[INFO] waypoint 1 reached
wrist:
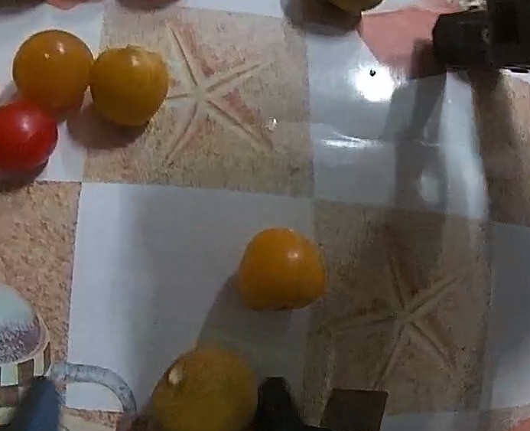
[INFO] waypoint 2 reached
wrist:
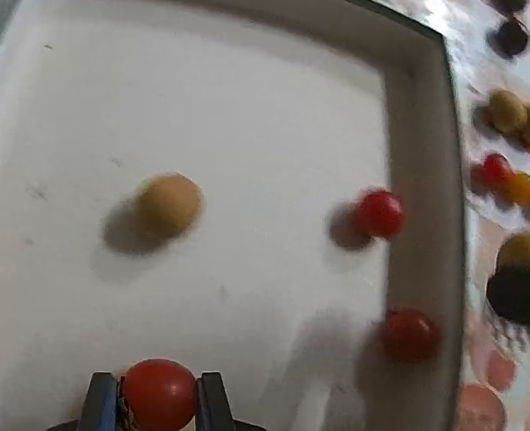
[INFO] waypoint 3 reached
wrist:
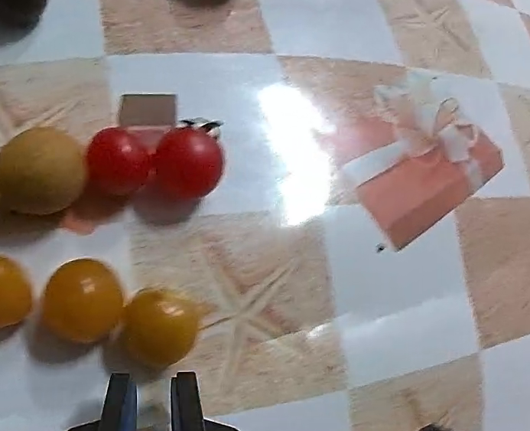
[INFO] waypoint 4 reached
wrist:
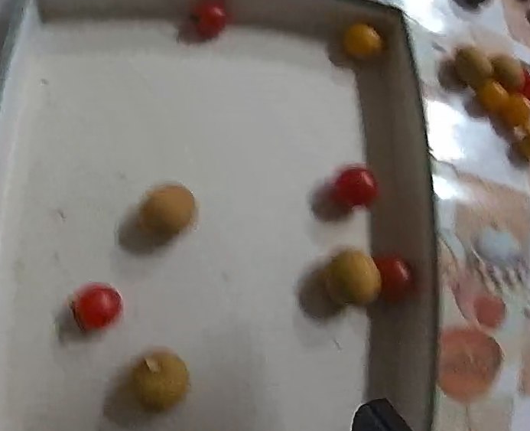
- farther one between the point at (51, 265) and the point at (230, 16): the point at (230, 16)
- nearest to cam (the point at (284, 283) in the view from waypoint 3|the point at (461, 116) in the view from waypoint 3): the point at (284, 283) in the view from waypoint 3
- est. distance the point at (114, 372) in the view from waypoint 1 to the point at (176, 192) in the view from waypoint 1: 5 centimeters
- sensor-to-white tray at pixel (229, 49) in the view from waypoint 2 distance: 23 centimeters
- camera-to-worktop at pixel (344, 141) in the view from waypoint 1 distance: 15 centimeters
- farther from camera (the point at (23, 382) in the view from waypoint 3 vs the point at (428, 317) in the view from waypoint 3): the point at (428, 317) in the view from waypoint 3
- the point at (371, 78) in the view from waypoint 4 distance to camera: 27 centimeters
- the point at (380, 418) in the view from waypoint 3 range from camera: 15 centimeters
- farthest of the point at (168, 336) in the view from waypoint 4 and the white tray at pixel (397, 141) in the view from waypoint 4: the white tray at pixel (397, 141) in the view from waypoint 4
